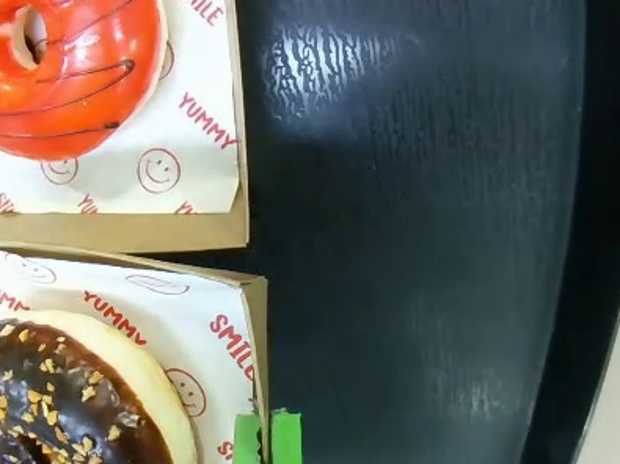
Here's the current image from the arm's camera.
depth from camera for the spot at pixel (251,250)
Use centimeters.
I'd say 23.2 cm.

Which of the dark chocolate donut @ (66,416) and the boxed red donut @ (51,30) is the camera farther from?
The boxed red donut is further.

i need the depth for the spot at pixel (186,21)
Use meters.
0.191 m.

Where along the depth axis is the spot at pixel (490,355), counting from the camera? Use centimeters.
I'd say 24.1 cm.

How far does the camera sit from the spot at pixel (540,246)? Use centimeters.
Around 22.0 cm.

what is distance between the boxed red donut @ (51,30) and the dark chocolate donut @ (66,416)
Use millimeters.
Straight line: 122 mm.

